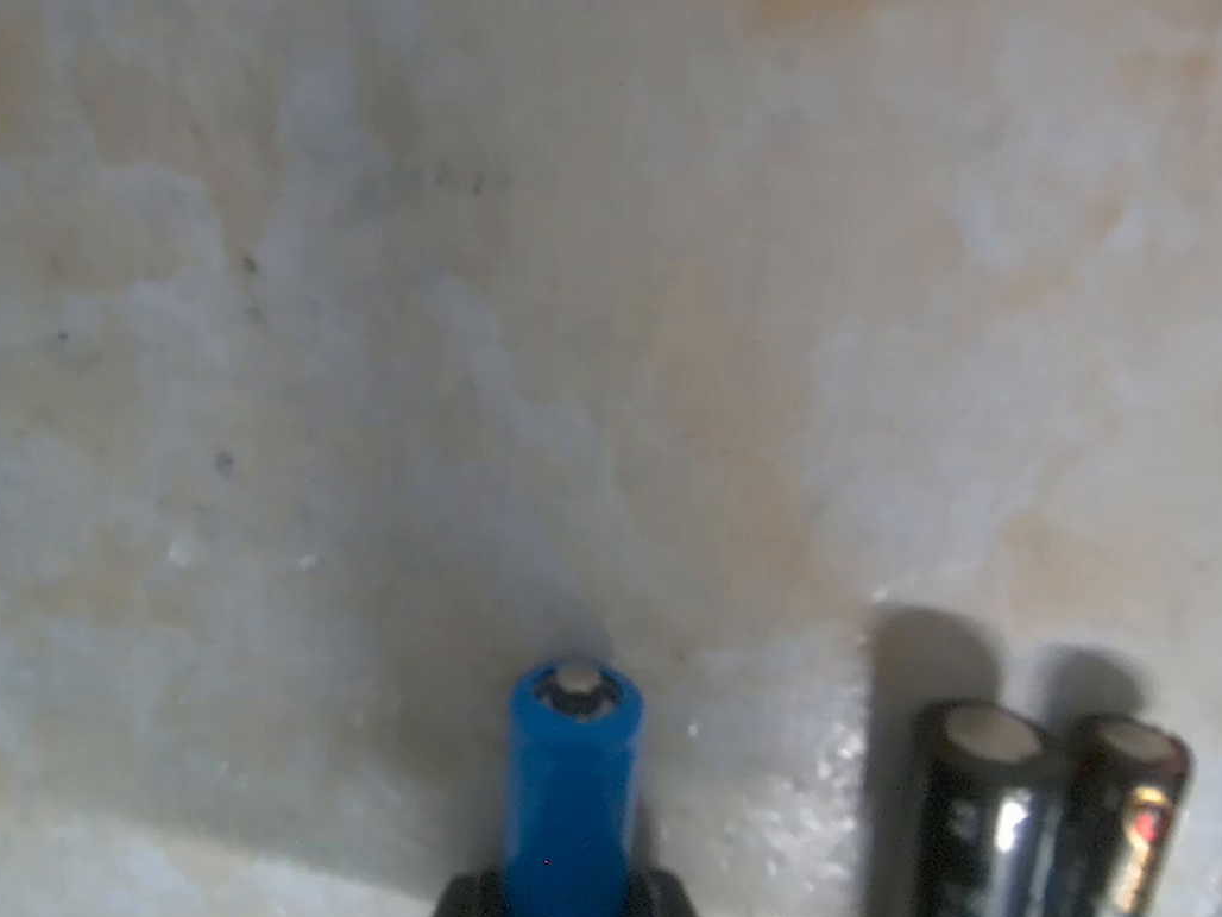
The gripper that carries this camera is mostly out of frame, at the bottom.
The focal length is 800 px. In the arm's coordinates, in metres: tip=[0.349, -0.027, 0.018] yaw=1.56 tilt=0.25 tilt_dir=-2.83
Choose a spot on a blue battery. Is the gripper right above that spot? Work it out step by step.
Blue battery: pixel (569, 853)
Going straight down, the gripper lands at: (584, 909)
Offset right in the picture ≈ -0.001 m
Offset up in the picture ≈ 0.017 m
Picture right, in the arm's axes = (cos(yaw), sin(yaw)) = (cos(1.56), sin(1.56)) = (0.011, 1.000)
Picture up, in the arm's axes = (-sin(yaw), cos(yaw)) = (-1.000, 0.011)
Move = offset right · picture right + offset up · picture up = -0.001 · (0.011, 1.000) + 0.017 · (-1.000, 0.011) = (-0.017, -0.001) m
New position = tip + move = (0.349, -0.027) + (-0.017, -0.001) = (0.332, -0.028) m
Distance to move = √((-0.017)² + (-0.001)²) = 0.017 m
Lined up (within 0.02 m)? 0.017 < 0.02, so yes
